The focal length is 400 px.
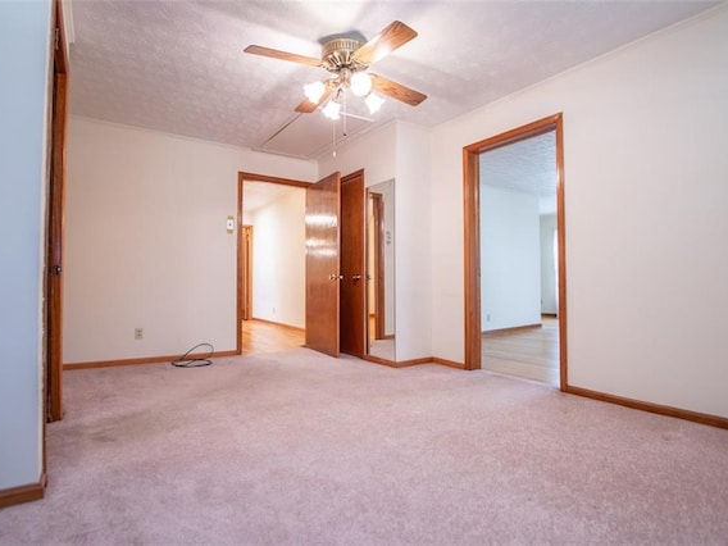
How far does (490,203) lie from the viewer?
251 inches

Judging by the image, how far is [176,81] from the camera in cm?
313

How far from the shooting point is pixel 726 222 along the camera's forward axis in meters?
2.23

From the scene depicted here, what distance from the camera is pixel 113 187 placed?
4.10 m

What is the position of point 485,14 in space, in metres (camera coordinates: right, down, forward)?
(0.69, -1.47, 2.29)

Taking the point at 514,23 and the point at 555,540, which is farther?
the point at 514,23

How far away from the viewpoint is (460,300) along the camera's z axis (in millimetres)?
3846

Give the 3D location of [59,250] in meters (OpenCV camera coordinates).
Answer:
(-1.77, -0.13, 2.39)

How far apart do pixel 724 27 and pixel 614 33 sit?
1.78ft

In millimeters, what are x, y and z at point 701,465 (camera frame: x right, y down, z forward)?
(1488, 850, 1755)

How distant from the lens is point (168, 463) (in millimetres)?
1823

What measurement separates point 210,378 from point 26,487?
78.1 inches

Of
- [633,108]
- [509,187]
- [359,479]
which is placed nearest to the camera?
[359,479]

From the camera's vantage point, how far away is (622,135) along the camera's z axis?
268cm

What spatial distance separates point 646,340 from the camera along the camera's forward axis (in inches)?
100.0

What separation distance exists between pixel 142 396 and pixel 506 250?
5.51m

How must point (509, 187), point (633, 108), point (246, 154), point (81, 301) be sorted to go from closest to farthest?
1. point (633, 108)
2. point (81, 301)
3. point (246, 154)
4. point (509, 187)

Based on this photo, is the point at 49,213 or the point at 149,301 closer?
the point at 49,213

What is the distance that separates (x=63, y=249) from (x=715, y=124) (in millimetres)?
3881

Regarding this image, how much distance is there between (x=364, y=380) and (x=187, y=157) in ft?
10.2

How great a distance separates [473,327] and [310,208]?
2.54 meters

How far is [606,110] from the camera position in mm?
2760
